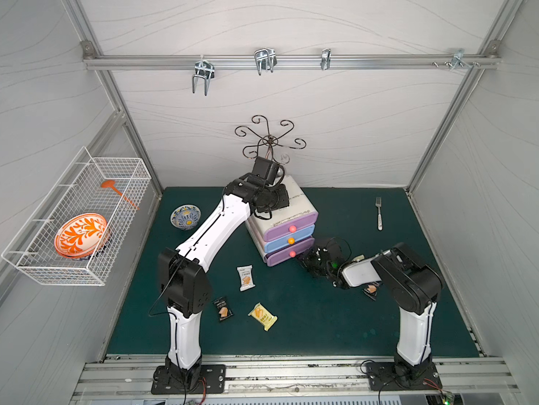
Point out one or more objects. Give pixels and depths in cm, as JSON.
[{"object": "yellow cookie packet", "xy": [259, 312], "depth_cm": 85.8}, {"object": "black cookie packet", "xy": [223, 312], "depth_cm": 85.7}, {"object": "white wire basket", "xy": [86, 214], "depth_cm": 63.8}, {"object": "orange patterned plate", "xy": [83, 234], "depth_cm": 65.1}, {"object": "metal fork", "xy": [378, 199], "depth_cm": 119.8}, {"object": "aluminium base rail", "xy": [99, 380], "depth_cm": 75.9}]
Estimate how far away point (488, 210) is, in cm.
83.2
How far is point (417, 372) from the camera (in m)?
0.65
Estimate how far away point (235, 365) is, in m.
0.78
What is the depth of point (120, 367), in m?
0.78
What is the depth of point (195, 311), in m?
0.51
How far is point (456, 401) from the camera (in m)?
0.72
